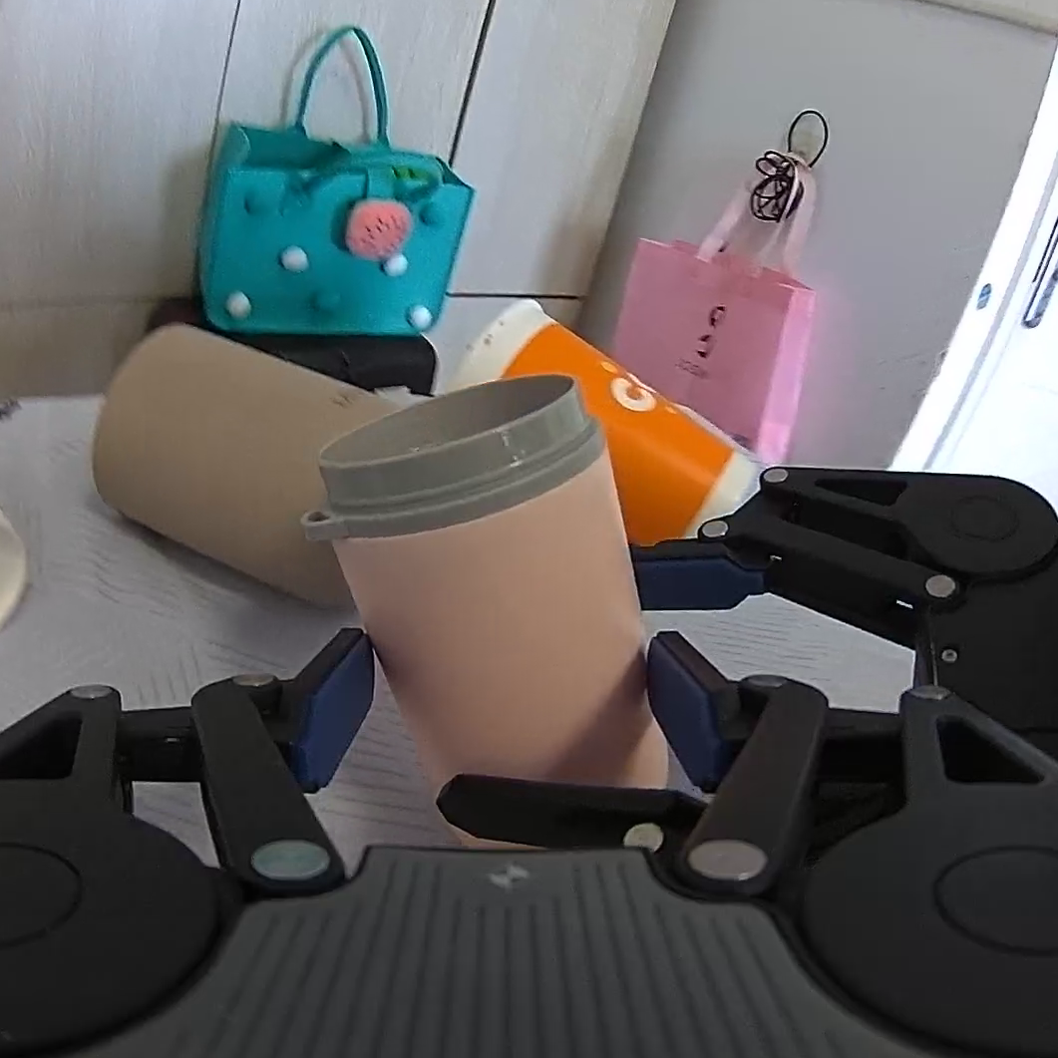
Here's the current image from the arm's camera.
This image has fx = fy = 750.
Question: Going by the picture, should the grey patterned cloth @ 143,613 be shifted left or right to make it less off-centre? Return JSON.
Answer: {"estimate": "right"}

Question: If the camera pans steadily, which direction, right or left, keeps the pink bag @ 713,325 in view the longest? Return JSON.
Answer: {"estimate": "right"}

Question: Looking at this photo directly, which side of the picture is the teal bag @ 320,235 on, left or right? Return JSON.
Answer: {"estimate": "left"}

